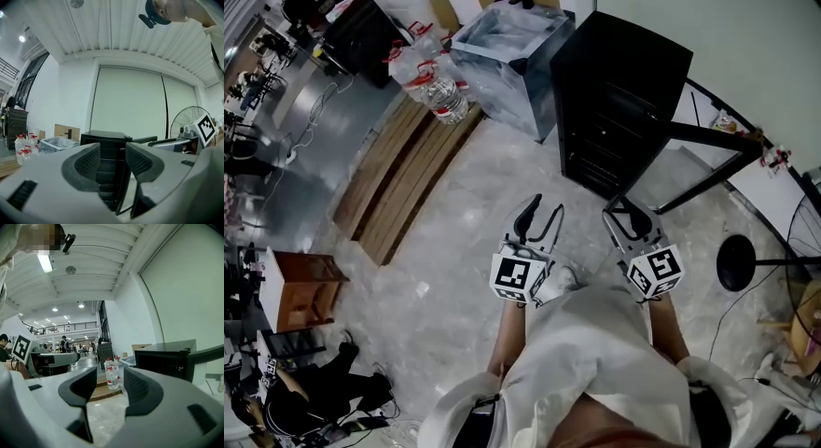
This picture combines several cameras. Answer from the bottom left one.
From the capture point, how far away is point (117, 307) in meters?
2.048

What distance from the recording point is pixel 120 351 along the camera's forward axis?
7.381 feet

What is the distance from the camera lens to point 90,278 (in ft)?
4.442

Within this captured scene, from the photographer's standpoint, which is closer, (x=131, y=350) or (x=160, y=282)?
(x=160, y=282)

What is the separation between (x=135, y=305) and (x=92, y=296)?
4.807ft

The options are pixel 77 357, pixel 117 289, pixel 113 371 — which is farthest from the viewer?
pixel 117 289

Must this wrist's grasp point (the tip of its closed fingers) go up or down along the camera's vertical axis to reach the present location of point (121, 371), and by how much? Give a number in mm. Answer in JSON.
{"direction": "down", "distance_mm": 595}

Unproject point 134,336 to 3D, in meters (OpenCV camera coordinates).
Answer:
(0.518, 0.016, 1.472)

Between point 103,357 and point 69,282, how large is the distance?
7.895ft

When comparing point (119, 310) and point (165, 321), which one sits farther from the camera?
point (119, 310)

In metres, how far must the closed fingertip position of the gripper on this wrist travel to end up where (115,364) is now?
1.480

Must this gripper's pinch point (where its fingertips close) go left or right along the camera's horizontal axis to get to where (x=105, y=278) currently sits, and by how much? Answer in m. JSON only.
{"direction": "left", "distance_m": 0.171}

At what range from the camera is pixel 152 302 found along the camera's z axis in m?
1.051

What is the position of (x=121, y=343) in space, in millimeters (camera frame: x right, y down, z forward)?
(308, 237, 2133)

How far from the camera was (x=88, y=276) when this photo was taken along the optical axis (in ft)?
4.190

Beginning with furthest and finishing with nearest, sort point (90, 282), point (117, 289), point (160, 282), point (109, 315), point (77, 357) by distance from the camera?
point (109, 315) > point (117, 289) > point (90, 282) > point (160, 282) > point (77, 357)

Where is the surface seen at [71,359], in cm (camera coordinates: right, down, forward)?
(-9.4, 5.5, 13.4)

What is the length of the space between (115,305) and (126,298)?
721mm

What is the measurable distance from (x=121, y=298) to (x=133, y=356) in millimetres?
1600

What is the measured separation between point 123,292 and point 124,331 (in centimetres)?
110.0

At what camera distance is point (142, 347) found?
3.822ft

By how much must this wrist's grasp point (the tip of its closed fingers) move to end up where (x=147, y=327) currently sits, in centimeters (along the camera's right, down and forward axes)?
(63.9, -19.6, 95.4)

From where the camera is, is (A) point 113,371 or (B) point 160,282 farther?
(A) point 113,371

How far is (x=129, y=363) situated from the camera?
35.50 inches

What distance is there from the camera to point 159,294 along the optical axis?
0.889 meters

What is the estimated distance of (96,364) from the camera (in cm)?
266.2

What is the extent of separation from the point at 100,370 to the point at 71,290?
2697mm
